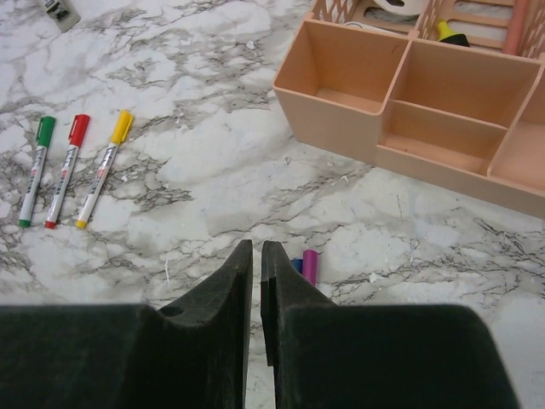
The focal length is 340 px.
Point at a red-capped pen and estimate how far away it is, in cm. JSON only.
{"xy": [80, 123], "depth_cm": 39.7}
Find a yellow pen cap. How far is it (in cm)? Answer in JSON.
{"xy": [125, 118], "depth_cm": 38.2}
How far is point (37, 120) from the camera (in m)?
0.43
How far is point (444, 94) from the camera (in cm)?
26.3
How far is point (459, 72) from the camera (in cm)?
23.6
